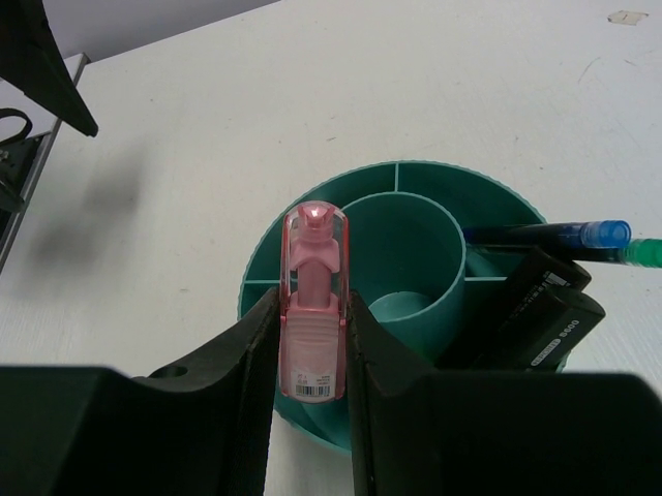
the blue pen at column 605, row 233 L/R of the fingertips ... right
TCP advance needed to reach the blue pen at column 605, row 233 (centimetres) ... 1
